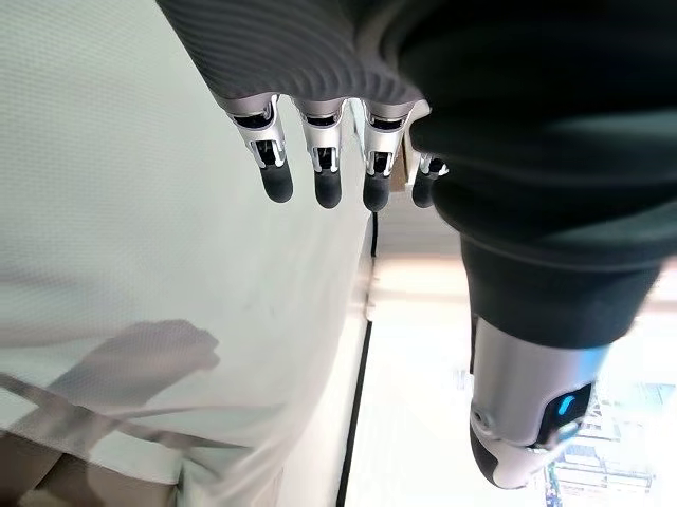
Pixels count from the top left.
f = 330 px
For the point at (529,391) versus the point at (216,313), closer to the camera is the point at (529,391).
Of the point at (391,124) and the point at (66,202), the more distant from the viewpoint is the point at (66,202).
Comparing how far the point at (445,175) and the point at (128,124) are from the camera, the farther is the point at (128,124).
